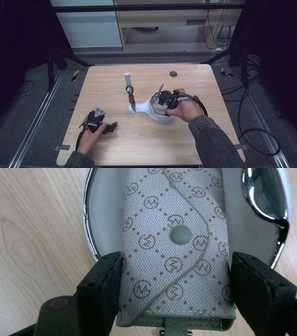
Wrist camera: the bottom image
Query: How far is it from the grey patterned key pouch near (174, 241) over to pixel (169, 213)?
Result: Approximately 1.4 centimetres.
Query: Looking at this photo, what's the depth of pixel (212, 224)?
Result: Approximately 9.0 centimetres.
Query: In this picture, how far from the camera is the grey patterned key pouch near (174, 241)?
Result: Depth: 8.8 centimetres.
Query: Which would the camera see as farther away: pixel (152, 240) or pixel (0, 330)?
Result: Pixel (0, 330), it's more distant.
Query: Please report the distance between the lens and pixel (120, 317).
Result: I'd estimate 8.6 centimetres.
